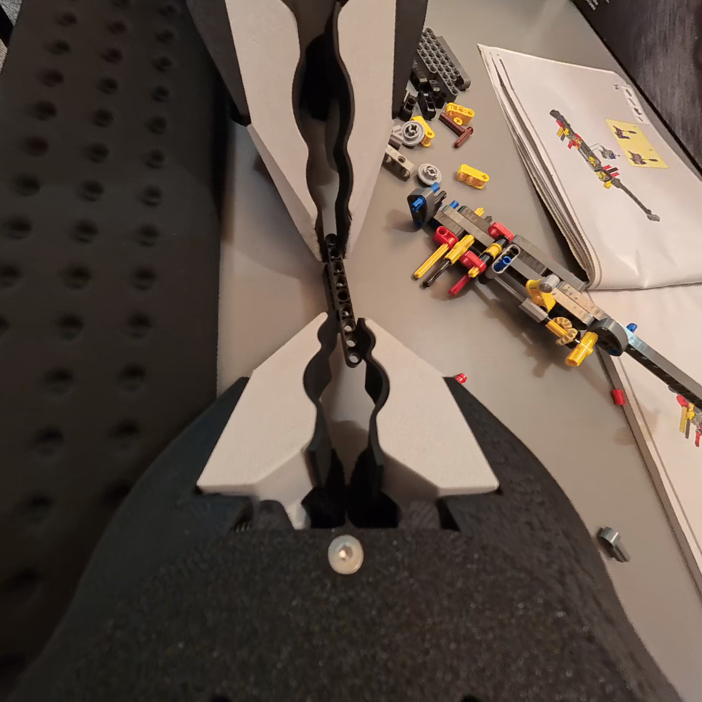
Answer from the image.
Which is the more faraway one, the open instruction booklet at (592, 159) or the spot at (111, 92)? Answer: That would be the open instruction booklet at (592, 159).
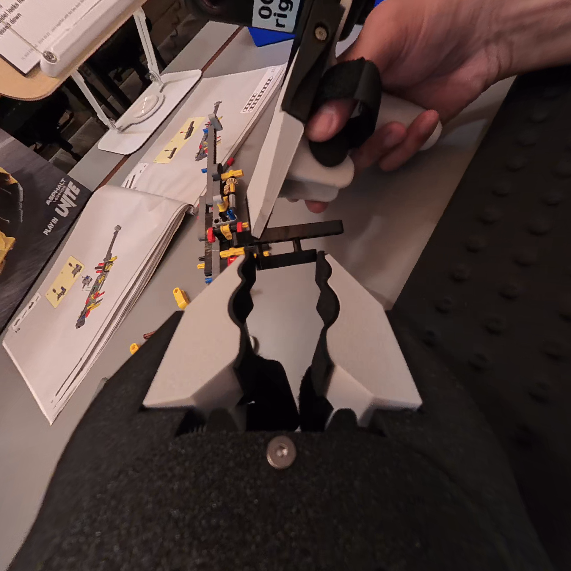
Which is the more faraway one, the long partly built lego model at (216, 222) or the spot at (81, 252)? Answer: That would be the spot at (81, 252).
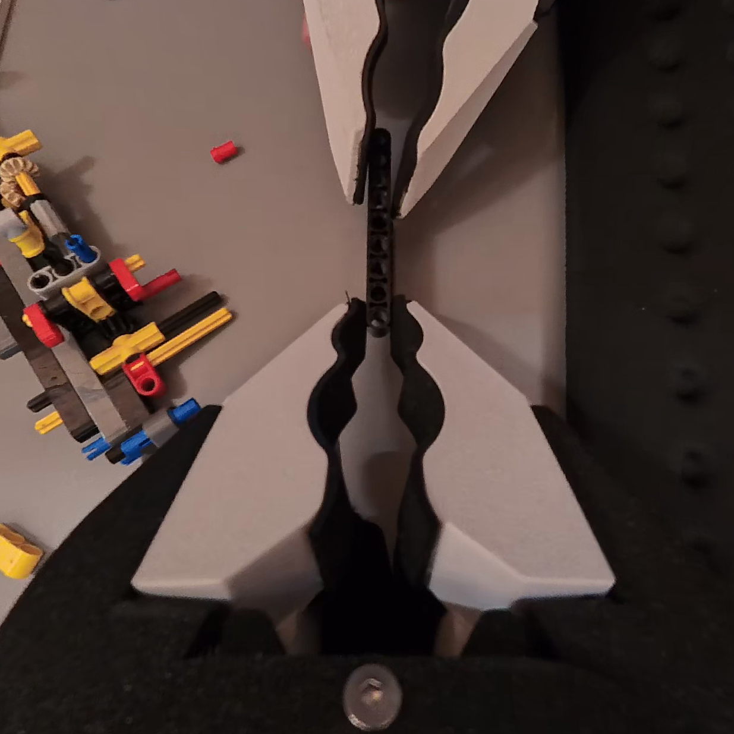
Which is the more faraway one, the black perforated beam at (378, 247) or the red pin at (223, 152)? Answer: That would be the red pin.
